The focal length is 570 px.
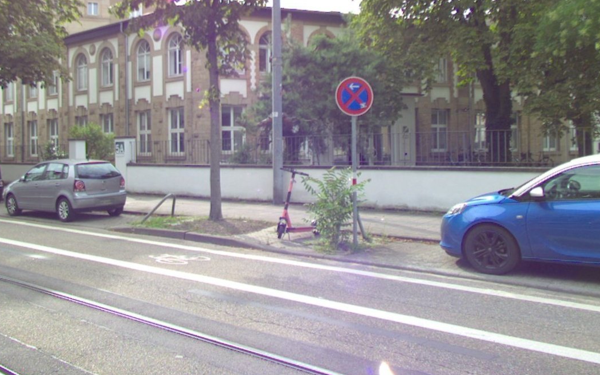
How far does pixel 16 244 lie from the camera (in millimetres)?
9295

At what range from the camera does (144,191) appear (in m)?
18.5

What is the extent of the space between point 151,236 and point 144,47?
19.6 metres

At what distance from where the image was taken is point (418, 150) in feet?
101

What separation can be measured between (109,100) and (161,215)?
1783 centimetres

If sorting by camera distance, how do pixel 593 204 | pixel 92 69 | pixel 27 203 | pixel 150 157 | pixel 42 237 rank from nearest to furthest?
pixel 593 204 < pixel 42 237 < pixel 27 203 < pixel 150 157 < pixel 92 69

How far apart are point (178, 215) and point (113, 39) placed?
1871 centimetres

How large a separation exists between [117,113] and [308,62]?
1245cm

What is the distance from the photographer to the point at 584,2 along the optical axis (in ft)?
52.4

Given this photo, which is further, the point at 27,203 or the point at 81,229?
the point at 27,203

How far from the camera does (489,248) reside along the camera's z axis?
7.40 meters

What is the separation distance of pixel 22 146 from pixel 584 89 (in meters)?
31.1

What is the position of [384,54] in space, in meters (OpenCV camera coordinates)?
(3.11, -4.83, 21.45)

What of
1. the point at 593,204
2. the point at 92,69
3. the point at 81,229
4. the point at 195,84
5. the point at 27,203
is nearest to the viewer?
the point at 593,204

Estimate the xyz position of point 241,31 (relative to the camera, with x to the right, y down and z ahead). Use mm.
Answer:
(-1139, -2908, 10724)

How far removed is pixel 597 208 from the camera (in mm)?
6774

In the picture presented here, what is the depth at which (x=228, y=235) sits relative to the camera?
1021 centimetres

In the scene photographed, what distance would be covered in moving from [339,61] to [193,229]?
458 inches

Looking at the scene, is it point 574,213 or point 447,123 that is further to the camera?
point 447,123

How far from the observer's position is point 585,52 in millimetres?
18237

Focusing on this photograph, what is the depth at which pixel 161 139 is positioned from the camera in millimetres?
26872

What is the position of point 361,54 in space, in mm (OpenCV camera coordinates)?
(2131, -4555, 20249)
